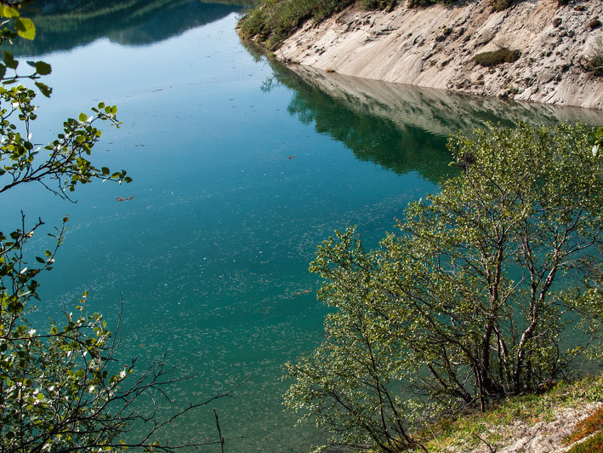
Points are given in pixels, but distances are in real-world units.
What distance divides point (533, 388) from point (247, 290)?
12827mm

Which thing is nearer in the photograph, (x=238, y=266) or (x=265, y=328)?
(x=265, y=328)

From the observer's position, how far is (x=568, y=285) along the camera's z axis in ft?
75.9

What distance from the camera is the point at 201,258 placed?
28.9 meters

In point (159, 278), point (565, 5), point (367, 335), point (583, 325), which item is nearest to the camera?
point (367, 335)

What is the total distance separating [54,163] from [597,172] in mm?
15268

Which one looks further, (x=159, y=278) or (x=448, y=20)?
(x=448, y=20)

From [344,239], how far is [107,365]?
1060 centimetres

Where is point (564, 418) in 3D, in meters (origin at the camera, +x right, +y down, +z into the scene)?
(5.99, 4.36, 12.95)

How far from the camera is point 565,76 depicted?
167 feet

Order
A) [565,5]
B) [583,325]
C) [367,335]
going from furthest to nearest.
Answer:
[565,5], [583,325], [367,335]

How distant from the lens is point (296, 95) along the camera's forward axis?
60410 mm

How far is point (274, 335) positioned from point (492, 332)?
8929 mm

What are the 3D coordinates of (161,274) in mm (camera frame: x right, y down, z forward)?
(-6403, 2200, 27669)

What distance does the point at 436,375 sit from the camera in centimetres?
1724

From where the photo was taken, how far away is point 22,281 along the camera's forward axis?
5840mm

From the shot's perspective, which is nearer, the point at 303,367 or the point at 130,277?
the point at 303,367

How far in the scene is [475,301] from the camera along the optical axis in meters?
16.2

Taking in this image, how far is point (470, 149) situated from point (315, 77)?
53.0 m

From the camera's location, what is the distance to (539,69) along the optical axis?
174ft

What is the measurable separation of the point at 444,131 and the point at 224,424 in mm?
33343

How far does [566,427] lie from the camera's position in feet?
40.7

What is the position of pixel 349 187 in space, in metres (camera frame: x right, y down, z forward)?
(3.09, -2.43, 36.41)
